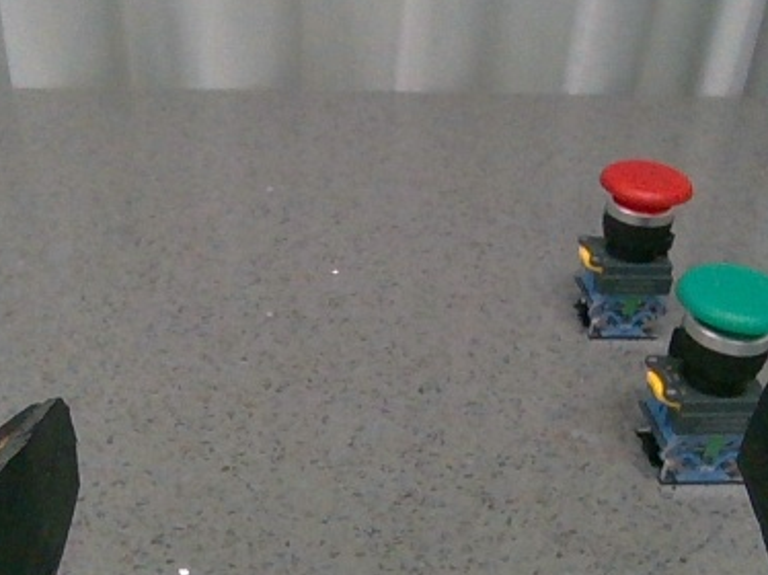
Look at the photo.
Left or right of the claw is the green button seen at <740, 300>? Right.
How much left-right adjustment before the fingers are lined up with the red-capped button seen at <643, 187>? 5.0 inches to the right.
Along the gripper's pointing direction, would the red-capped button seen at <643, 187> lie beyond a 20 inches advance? No.
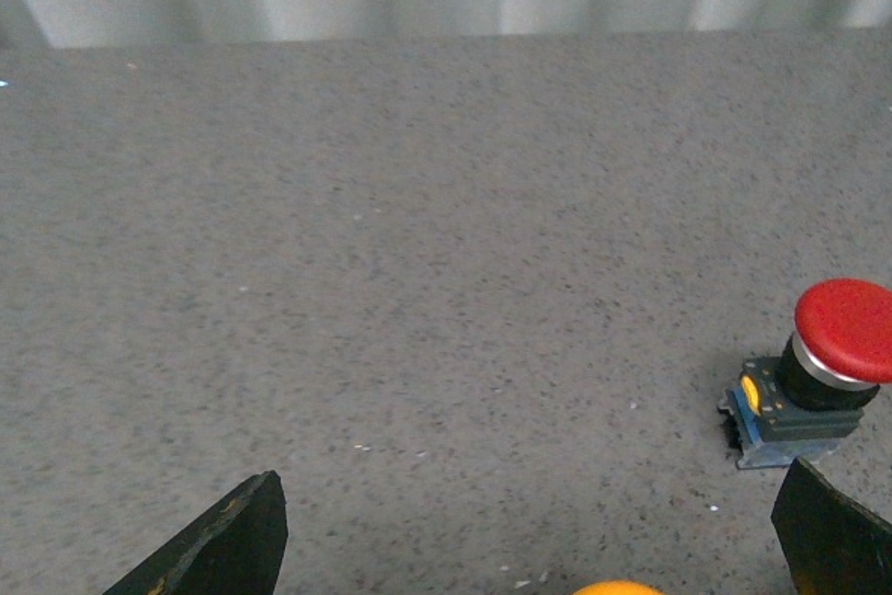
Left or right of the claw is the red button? Right.
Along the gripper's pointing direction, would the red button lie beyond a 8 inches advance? No.
